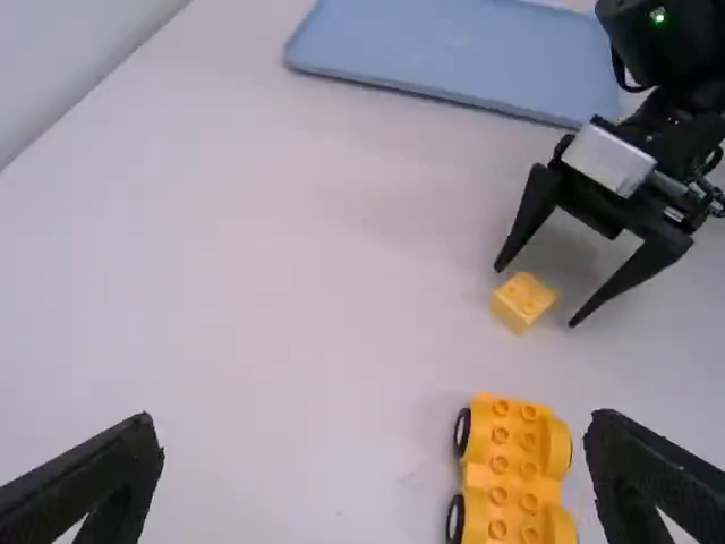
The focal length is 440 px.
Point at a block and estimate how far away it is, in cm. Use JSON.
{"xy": [522, 299], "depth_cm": 30.9}
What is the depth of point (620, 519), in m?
0.08
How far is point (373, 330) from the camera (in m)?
0.31
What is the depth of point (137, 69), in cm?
47.7
